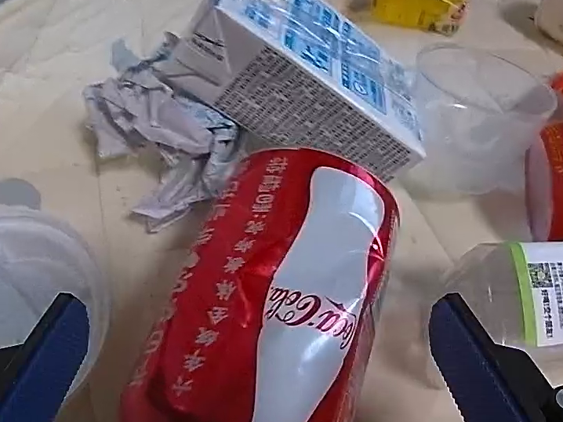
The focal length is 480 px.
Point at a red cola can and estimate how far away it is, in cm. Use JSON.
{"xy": [245, 386], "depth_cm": 10.4}
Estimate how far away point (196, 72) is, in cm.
17.9
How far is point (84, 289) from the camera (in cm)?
18.5
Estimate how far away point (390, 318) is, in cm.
18.0
